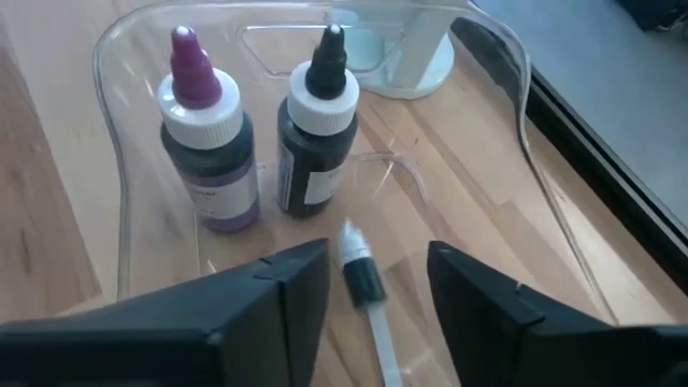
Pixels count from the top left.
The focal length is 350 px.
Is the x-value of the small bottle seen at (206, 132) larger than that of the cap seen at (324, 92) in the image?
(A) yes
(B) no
(B)
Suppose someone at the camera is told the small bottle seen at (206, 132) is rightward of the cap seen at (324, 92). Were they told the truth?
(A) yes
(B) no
(B)
